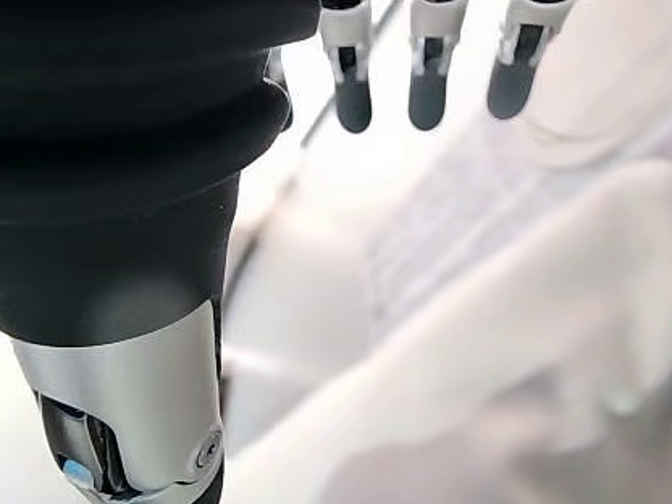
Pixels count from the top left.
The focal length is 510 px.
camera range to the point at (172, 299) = 6.5 centimeters
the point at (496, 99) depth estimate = 17.9 centimeters
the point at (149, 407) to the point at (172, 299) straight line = 1.7 centimeters
